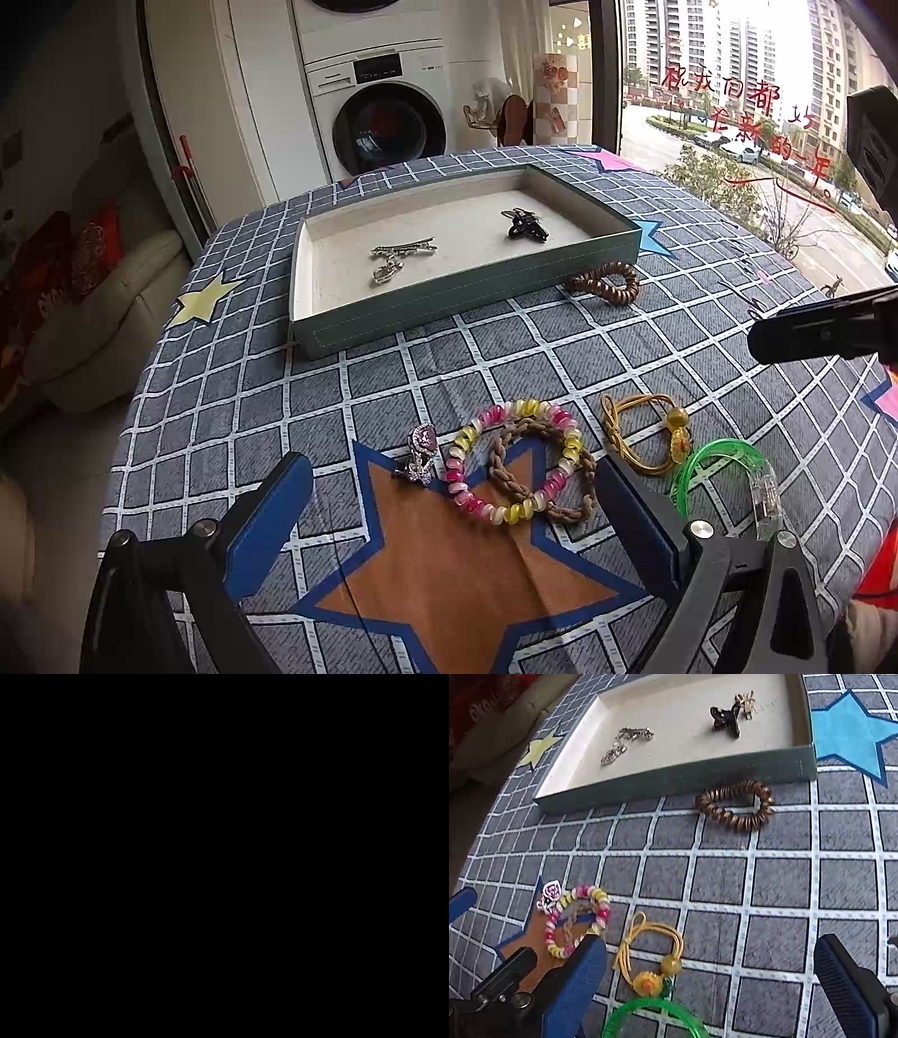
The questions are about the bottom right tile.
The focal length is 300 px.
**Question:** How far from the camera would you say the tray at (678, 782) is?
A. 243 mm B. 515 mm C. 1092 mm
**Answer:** A.

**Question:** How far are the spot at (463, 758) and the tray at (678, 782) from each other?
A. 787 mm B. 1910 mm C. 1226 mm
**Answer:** B.

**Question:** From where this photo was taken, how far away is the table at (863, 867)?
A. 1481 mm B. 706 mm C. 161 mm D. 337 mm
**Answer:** C.

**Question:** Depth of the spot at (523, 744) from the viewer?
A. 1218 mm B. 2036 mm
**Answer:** A.

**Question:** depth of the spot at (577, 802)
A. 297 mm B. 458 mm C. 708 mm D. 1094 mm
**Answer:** A.

